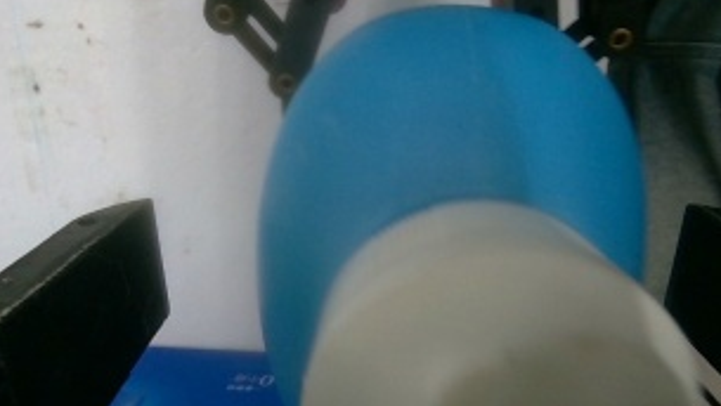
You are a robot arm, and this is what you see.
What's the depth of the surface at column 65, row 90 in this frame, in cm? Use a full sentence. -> The surface at column 65, row 90 has a depth from the camera of 26.5 centimeters.
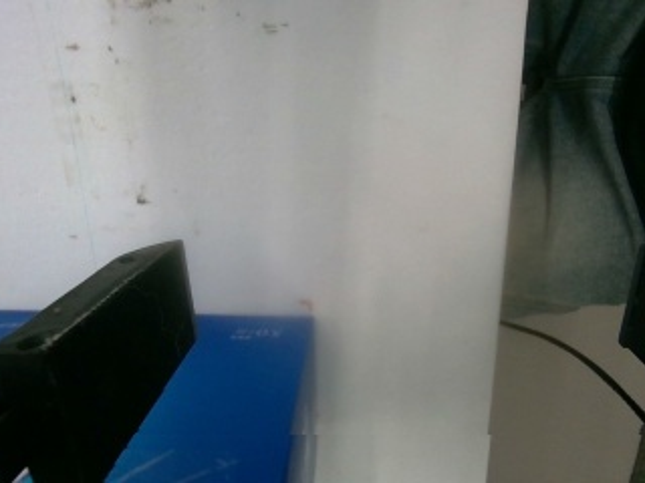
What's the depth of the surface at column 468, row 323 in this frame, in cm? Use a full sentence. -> The surface at column 468, row 323 has a depth from the camera of 31.9 centimeters.
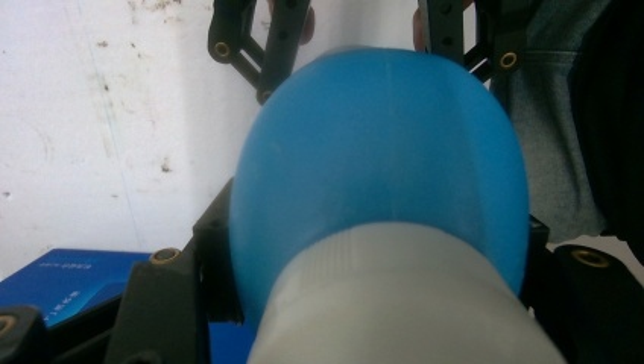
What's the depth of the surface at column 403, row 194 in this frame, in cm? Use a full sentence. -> The surface at column 403, row 194 has a depth from the camera of 7.4 centimeters.
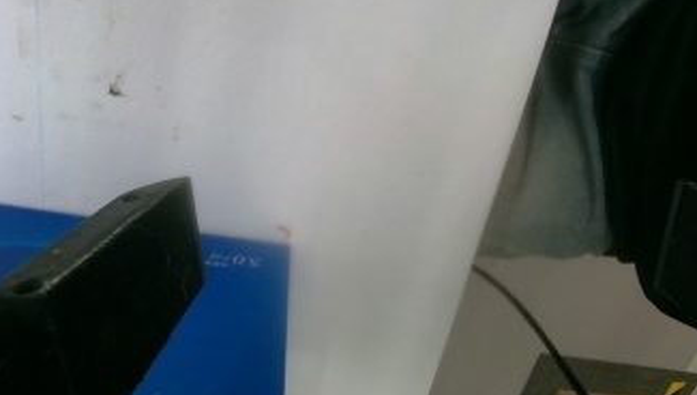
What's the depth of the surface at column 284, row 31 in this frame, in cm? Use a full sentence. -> The surface at column 284, row 31 has a depth from the camera of 27.5 centimeters.
